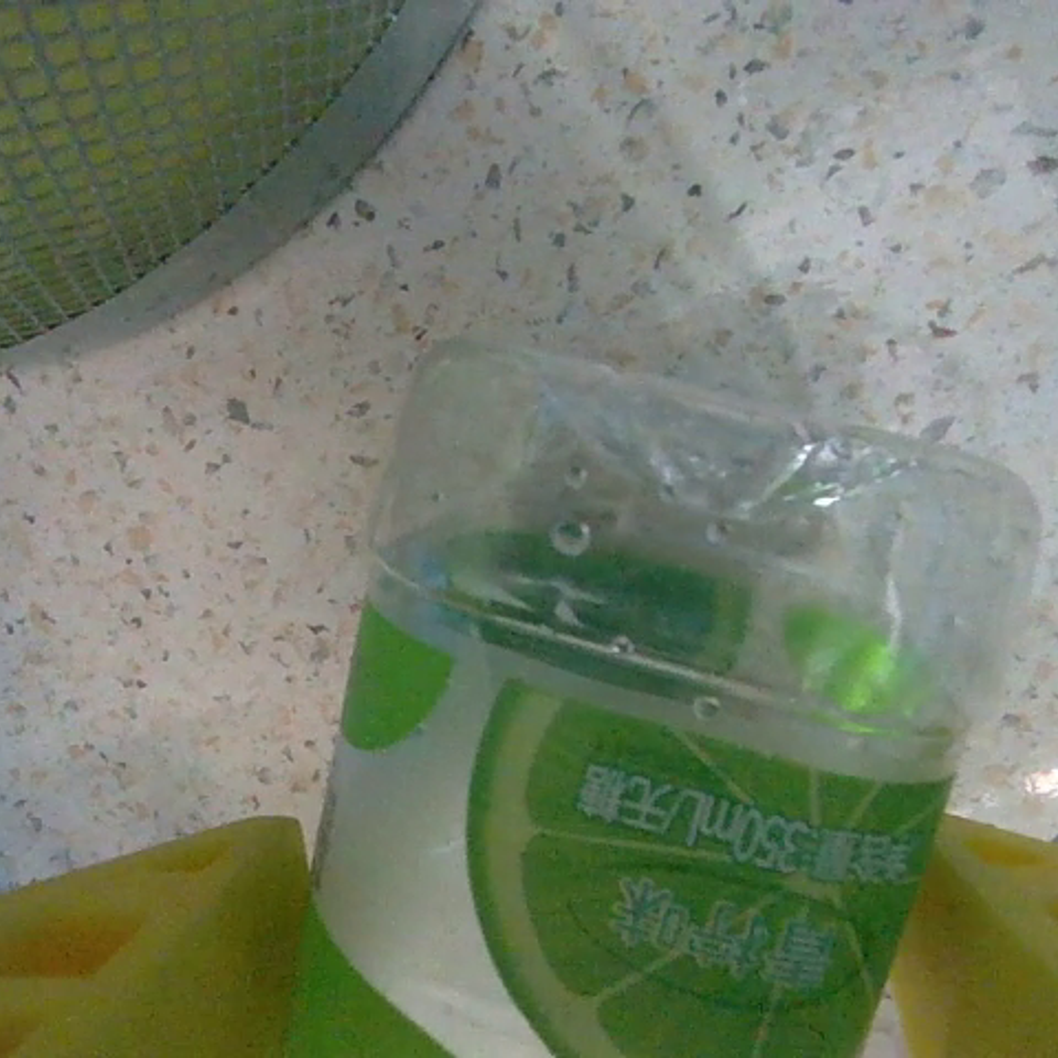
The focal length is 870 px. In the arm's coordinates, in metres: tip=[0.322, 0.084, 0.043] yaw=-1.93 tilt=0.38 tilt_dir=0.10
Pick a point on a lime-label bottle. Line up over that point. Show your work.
Lime-label bottle: at (684, 664)
Going straight down, the gripper lands at: (589, 858)
Gap right in the picture ≈ 0.012 m
Gap up in the picture ≈ 0.028 m
Picture right, in the arm's axes = (cos(yaw), sin(yaw)) = (cos(-1.93), sin(-1.93)) = (-0.352, -0.936)
Picture up, in the arm's axes = (-sin(yaw), cos(yaw)) = (0.936, -0.352)
Move = gap right · picture right + gap up · picture up = 0.012 · (-0.352, -0.936) + 0.028 · (0.936, -0.352) = (0.022, -0.021) m
Goal = tip + move = (0.322, 0.084) + (0.022, -0.021) = (0.344, 0.063) m
Distance to move = √(0.022² + (-0.021)²) = 0.030 m
Lined up before the move (within 0.02 m)? 0.030 ≥ 0.02, so no
